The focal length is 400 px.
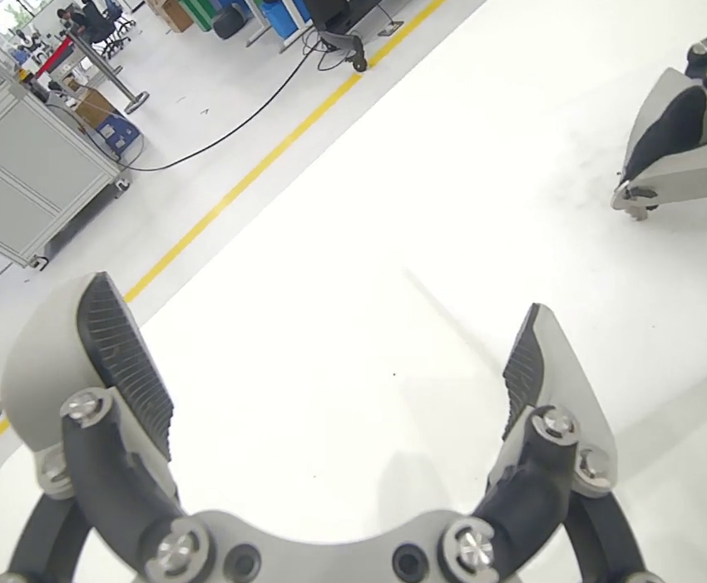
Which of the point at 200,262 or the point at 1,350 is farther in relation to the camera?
the point at 1,350

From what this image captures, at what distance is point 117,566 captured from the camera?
29.5cm

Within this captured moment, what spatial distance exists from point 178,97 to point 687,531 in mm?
3911

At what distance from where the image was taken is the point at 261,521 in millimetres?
267

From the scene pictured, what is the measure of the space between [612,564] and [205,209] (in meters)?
2.161

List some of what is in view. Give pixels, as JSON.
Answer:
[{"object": "key", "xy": [637, 205]}]

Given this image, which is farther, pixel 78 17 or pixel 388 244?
pixel 78 17

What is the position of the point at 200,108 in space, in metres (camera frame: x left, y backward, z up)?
(1.130, -2.848, 1.348)

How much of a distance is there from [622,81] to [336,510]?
0.391 m

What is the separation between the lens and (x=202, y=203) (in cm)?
207.2

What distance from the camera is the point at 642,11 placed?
1.139 feet

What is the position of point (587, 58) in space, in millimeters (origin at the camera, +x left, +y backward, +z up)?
(-208, -348, 207)

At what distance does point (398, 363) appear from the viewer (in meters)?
0.283

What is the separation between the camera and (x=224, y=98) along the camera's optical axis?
2.727 m

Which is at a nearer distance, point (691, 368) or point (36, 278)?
point (691, 368)

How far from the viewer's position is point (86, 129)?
9.305 feet

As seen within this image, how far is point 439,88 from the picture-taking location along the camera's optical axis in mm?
424

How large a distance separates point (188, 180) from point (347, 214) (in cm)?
223.5
